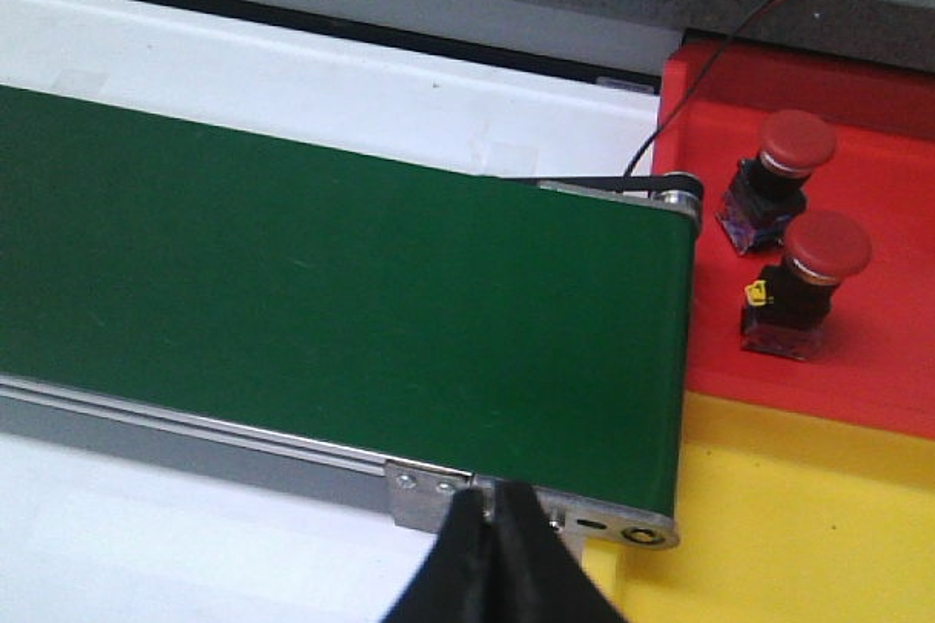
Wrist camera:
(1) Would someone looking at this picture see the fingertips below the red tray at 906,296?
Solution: yes
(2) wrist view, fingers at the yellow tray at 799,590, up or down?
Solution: down
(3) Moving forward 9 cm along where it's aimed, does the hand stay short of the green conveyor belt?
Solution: yes
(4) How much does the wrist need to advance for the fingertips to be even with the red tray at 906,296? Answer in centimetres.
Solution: approx. 30.9 cm
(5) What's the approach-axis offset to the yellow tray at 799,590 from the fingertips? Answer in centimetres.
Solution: approx. 17.8 cm
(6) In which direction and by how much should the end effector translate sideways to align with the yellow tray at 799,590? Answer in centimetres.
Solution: right: 13.3 cm
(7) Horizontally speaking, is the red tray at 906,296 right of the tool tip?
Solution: yes
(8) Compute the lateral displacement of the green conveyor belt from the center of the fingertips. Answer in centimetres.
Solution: left: 7.5 cm
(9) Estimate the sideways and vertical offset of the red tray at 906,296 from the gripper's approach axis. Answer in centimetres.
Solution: right: 22.8 cm; down: 5.5 cm
